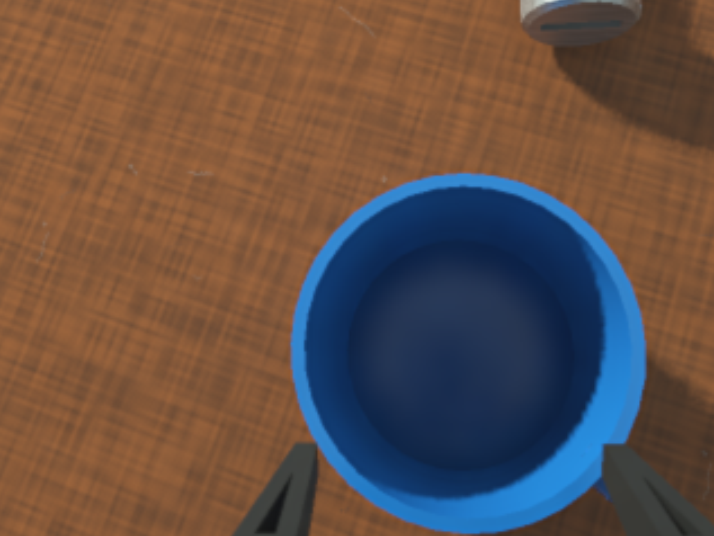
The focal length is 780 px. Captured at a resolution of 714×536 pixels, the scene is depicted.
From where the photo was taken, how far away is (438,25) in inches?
10.63

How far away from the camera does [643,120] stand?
258 millimetres

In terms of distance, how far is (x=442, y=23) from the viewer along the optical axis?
0.270m

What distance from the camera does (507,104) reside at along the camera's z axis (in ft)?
0.865

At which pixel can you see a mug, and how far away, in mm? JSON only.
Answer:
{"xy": [467, 352], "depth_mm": 251}
